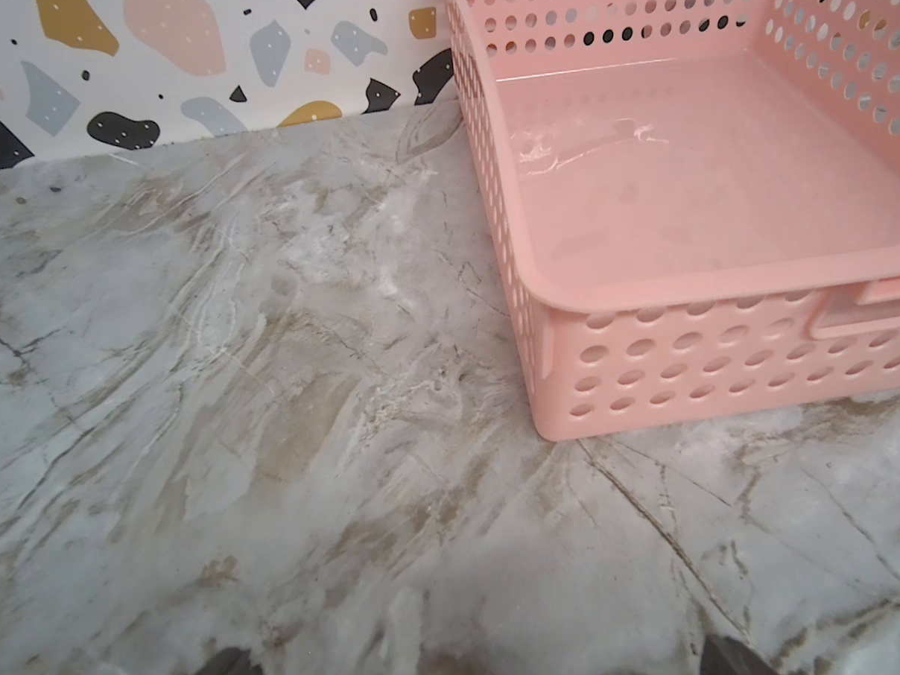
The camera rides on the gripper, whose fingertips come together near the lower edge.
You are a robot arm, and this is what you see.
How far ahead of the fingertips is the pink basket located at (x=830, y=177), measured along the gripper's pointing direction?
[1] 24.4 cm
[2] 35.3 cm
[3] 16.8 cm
[1] 24.4 cm

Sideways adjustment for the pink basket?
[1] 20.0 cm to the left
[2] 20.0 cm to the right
[2] 20.0 cm to the right

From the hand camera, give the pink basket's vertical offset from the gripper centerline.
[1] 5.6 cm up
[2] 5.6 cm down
[1] 5.6 cm up

